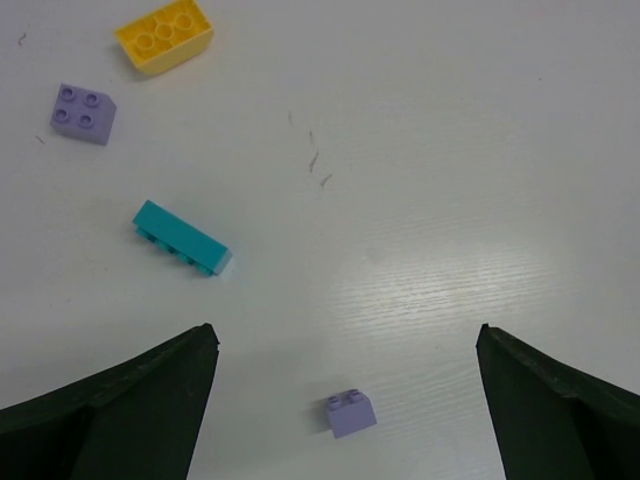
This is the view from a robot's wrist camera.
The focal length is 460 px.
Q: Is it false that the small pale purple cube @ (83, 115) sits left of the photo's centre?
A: no
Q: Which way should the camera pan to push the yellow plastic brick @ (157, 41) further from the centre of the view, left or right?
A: right
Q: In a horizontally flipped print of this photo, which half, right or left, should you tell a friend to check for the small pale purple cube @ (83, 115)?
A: right
